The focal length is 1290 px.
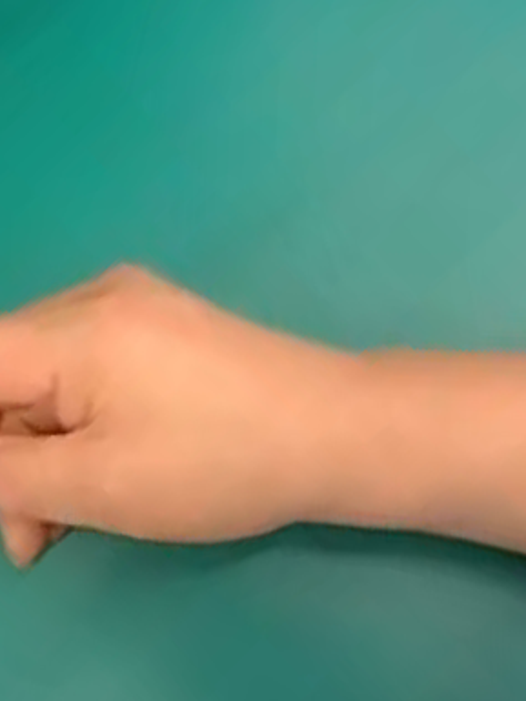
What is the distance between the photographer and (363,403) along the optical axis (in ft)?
1.067

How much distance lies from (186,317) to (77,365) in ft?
0.100

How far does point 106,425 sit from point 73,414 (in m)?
0.011

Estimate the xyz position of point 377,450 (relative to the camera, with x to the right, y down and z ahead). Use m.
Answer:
(0.028, 0.025, 0.326)

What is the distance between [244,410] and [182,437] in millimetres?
17

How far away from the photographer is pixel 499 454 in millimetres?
329

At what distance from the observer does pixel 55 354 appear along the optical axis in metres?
0.319

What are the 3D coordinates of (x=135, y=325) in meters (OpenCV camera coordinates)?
(-0.032, -0.006, 0.320)

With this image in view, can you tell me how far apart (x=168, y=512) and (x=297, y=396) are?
4.4cm

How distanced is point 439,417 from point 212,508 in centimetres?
6.1

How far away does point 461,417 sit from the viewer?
0.328 m

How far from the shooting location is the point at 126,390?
31.6 cm

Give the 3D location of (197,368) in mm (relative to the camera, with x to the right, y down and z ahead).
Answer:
(-16, 4, 319)

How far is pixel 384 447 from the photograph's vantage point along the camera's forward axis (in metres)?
0.326

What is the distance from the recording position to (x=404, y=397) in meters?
0.327

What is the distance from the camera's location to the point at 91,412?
320mm

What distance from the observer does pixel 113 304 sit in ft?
1.062

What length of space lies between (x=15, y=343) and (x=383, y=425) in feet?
0.310
